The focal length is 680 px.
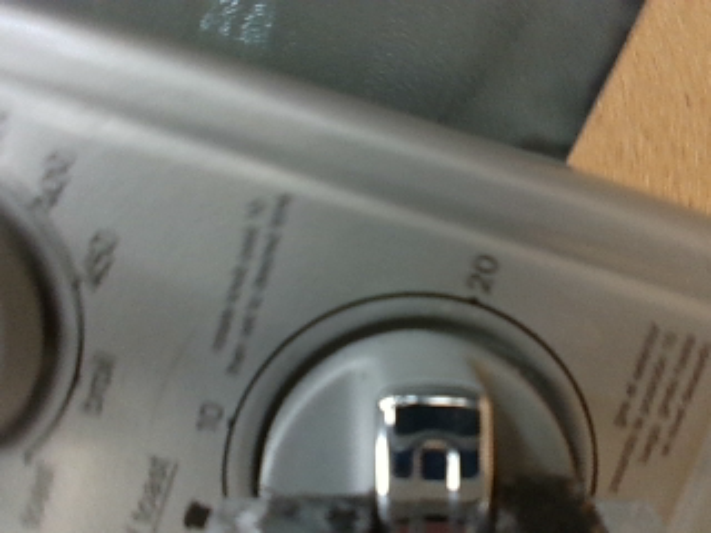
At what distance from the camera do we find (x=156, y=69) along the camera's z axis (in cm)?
7.2

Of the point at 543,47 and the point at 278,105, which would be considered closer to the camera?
the point at 278,105

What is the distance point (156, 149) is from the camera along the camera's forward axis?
7.2 centimetres

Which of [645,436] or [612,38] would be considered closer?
[645,436]

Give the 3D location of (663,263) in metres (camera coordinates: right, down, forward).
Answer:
(0.034, 0.000, 0.078)

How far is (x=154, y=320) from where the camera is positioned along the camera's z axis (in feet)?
0.246

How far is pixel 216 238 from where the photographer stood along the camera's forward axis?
0.074 meters

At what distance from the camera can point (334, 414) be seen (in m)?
0.074

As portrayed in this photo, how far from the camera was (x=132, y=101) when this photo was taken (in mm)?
72

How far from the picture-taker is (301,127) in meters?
0.073

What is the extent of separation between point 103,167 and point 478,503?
0.170 feet

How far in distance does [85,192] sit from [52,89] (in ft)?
0.036

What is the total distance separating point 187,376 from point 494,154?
42mm

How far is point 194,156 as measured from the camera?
73 millimetres

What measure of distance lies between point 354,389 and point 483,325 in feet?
0.053

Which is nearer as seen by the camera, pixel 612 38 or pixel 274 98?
pixel 274 98

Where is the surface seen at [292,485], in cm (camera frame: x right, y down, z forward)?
(-0.8, 2.4, 7.5)

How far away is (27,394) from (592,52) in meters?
0.298

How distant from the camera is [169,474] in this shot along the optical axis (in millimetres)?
78

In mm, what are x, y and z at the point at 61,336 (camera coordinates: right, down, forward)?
(-34, 8, 75)

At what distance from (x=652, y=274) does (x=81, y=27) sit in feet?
0.223
